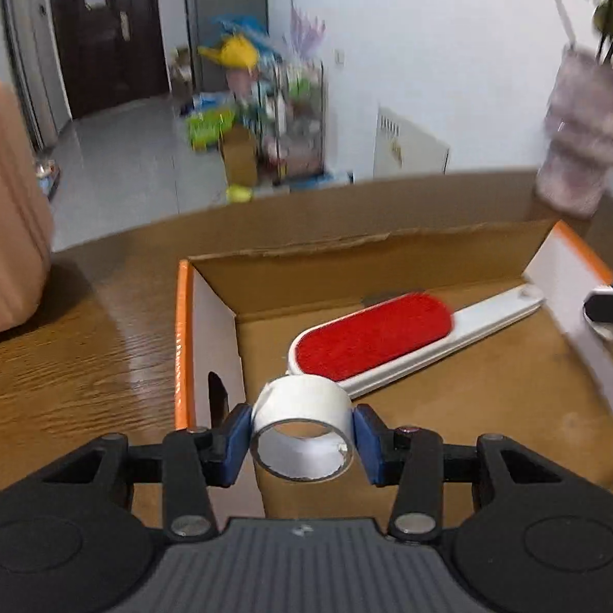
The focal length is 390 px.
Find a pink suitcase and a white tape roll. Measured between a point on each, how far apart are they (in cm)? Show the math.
Pink suitcase: pixel (1, 266), depth ≈ 25.0 cm
White tape roll: pixel (316, 450), depth ≈ 15.2 cm
Gap in the image plane ≈ 28.0 cm
Depth gap = 25.0 - 15.2 = 9.8 cm
Straight-line distance = √(gap in the image plane² + depth gap²) = √(28.0² + 9.8²) = 29.7 cm
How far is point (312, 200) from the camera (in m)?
0.45
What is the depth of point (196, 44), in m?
2.11
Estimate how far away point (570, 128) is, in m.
0.38
